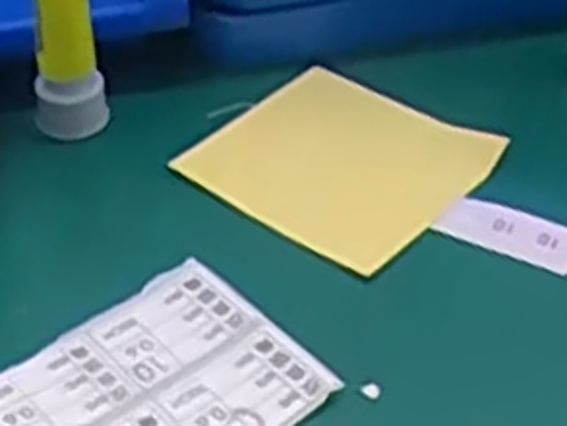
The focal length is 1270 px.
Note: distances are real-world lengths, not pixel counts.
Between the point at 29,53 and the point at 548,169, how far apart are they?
0.199 meters

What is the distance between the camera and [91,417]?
343mm

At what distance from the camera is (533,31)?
0.492 meters

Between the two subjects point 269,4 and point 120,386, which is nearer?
point 120,386

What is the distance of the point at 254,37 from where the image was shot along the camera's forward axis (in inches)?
18.54

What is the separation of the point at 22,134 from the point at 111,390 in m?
0.128

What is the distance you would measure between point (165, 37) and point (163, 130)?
3.7 centimetres

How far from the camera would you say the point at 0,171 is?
0.439 meters

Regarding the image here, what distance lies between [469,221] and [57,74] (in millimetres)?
147

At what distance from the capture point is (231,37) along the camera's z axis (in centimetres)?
46.8

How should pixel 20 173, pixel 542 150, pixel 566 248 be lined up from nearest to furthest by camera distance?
pixel 566 248, pixel 20 173, pixel 542 150

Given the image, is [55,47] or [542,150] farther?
[542,150]

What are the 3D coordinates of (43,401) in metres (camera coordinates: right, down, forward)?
(-0.066, 0.052, 0.346)

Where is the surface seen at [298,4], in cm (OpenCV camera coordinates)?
(0.5, -7.5, 46.6)

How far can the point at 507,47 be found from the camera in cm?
49.4

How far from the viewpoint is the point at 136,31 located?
17.63 inches

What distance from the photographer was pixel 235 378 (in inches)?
13.94

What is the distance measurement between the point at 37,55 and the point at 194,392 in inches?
5.65

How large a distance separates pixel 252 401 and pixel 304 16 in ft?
0.575

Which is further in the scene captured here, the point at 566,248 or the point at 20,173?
the point at 20,173

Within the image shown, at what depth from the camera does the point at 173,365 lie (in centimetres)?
35.9

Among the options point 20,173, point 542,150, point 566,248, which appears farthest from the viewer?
point 542,150

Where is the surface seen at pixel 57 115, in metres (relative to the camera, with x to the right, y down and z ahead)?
(-0.079, -0.034, 0.440)
